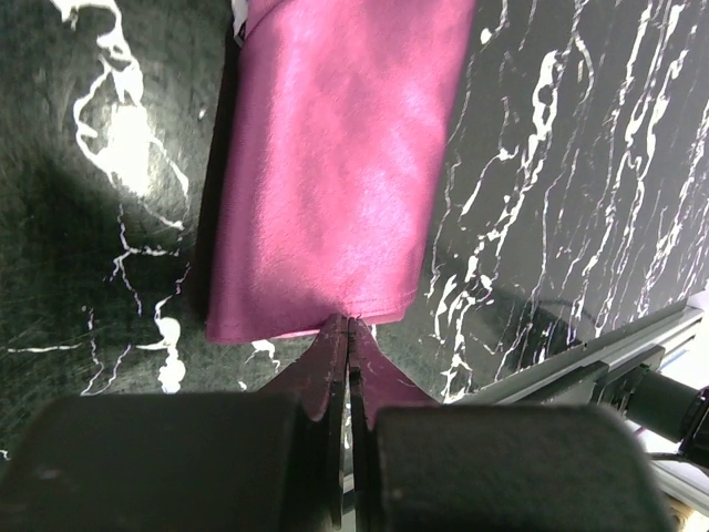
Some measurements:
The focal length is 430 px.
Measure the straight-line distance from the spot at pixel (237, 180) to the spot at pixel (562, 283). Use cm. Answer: 26.6
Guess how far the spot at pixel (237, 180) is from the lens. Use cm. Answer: 12.8
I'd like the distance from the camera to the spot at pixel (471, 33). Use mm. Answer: 181
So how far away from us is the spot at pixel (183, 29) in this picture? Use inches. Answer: 4.5
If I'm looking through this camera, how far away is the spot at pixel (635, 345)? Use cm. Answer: 50.6
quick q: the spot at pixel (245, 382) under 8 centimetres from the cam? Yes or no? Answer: No
